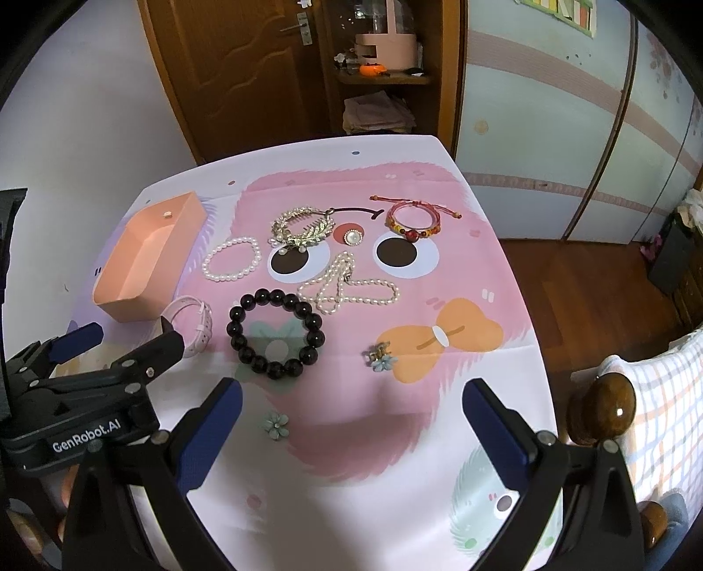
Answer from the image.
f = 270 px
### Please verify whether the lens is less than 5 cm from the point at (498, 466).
Nope.

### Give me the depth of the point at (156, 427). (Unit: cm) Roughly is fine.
About 8 cm.

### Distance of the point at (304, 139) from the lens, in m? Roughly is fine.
About 1.29 m.

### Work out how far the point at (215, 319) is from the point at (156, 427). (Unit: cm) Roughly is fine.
About 18 cm.

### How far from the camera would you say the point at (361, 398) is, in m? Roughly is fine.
About 0.19 m.

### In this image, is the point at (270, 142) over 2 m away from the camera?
Nope.

